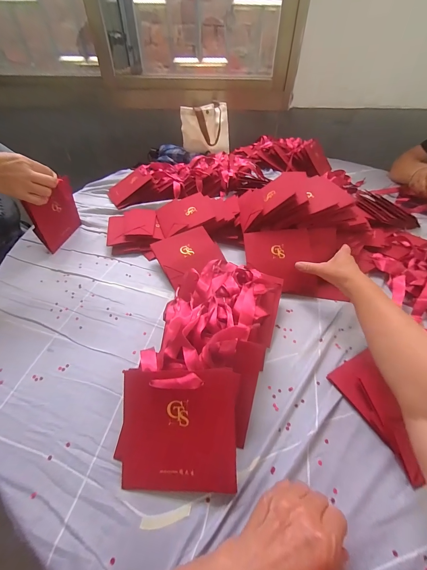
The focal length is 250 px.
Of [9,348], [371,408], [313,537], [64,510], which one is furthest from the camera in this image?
[9,348]

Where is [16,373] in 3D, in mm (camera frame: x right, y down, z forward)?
(-320, 144, 403)

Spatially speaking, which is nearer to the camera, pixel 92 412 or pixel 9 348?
pixel 92 412

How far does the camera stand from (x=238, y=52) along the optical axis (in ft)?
4.941

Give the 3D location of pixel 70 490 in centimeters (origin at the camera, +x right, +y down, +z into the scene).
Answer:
(-17.4, 24.9, 30.0)

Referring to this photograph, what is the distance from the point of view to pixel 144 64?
4.843ft

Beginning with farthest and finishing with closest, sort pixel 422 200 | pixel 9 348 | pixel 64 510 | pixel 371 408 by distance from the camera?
1. pixel 422 200
2. pixel 9 348
3. pixel 371 408
4. pixel 64 510

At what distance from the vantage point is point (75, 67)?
1.358 meters

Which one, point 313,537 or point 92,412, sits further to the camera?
point 92,412

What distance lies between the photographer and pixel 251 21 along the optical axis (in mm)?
1388

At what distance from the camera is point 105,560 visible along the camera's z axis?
0.864ft

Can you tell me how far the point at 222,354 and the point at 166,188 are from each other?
0.630 m

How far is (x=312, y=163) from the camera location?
3.196ft

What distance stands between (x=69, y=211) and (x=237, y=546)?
0.723m

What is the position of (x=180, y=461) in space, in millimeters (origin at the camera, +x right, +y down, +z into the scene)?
(-40, 214, 300)

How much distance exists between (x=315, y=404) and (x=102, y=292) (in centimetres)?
45.1

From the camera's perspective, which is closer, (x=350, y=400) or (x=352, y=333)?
(x=350, y=400)

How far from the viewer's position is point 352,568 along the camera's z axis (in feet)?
0.858

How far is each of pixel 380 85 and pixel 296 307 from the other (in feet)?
3.805

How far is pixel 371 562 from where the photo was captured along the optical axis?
0.863 feet

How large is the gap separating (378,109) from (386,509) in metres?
1.404

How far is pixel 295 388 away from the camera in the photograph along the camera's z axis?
387 mm

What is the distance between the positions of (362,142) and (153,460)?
4.773 feet
